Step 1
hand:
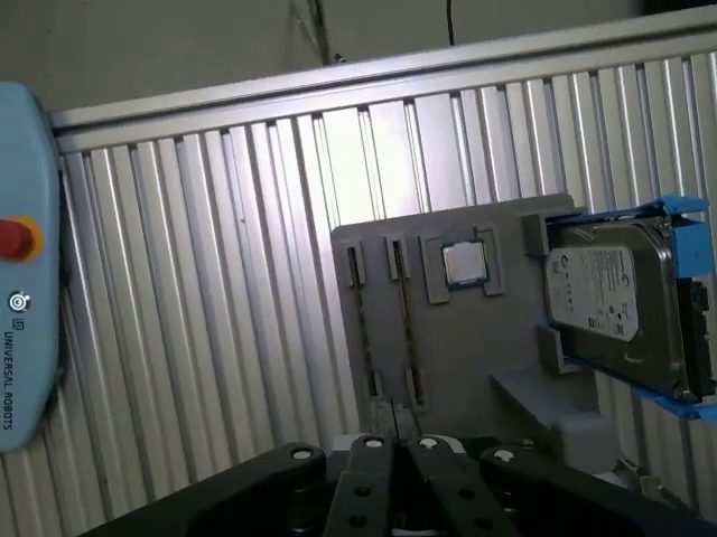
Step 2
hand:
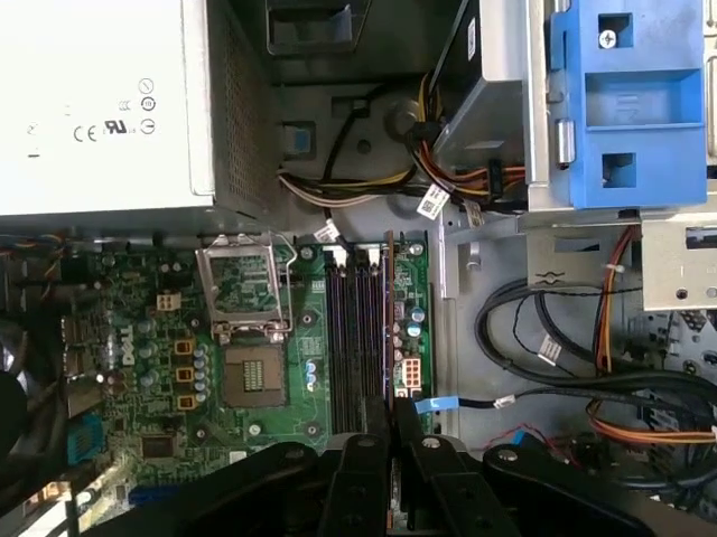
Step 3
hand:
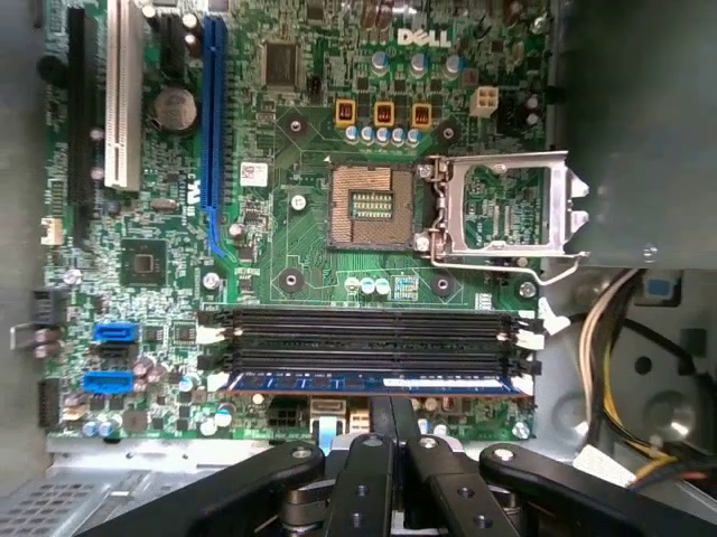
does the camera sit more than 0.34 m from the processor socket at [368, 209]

No

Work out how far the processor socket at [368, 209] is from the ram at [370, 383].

0.083 m

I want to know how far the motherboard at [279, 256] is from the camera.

0.216 m

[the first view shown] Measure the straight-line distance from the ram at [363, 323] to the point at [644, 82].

0.317 m

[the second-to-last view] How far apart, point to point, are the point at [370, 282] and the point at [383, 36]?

0.141 m

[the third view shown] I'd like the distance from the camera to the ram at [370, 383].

0.204 m

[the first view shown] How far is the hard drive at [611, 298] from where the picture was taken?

0.277 m

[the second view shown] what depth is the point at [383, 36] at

0.222 m

